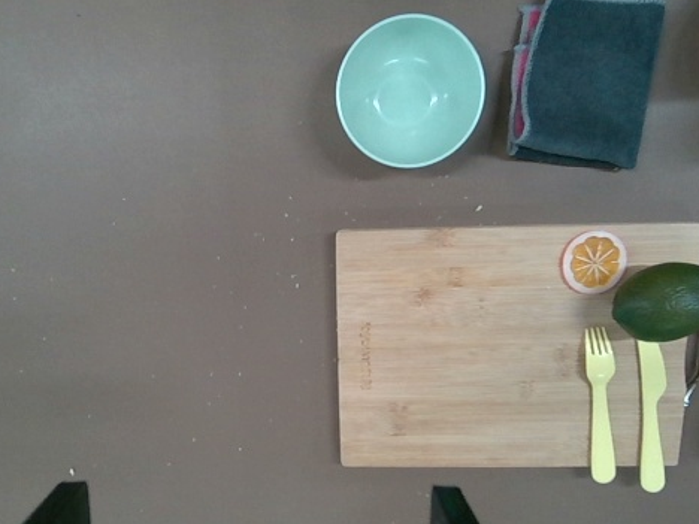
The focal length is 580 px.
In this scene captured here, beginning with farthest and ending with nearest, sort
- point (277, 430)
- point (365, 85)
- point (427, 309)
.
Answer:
1. point (277, 430)
2. point (427, 309)
3. point (365, 85)

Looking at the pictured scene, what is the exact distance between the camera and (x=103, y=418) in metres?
0.584

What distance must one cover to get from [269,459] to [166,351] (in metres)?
0.155

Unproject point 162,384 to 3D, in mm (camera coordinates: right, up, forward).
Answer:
(-193, -126, 577)

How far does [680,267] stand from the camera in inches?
19.58

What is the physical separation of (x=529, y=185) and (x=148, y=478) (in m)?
0.487

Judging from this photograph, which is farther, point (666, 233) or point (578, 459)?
point (578, 459)

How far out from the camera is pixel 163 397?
580 mm

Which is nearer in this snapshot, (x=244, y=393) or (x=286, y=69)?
(x=286, y=69)

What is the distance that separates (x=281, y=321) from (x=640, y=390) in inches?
13.68

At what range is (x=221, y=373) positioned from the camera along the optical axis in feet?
1.889

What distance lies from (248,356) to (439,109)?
295 mm

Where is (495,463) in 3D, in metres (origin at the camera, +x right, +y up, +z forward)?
(0.144, -0.200, 0.575)

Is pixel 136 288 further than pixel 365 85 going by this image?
Yes

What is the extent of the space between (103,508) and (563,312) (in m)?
0.520

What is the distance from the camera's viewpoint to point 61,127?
1.761ft

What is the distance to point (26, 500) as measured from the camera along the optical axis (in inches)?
23.57

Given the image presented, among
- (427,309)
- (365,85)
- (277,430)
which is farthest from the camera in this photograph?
(277,430)

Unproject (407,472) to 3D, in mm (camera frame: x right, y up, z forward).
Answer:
(59, -218, 593)

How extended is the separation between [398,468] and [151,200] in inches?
14.42

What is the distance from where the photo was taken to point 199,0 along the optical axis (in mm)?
520

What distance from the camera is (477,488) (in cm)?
59.5

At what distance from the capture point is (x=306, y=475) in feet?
1.948
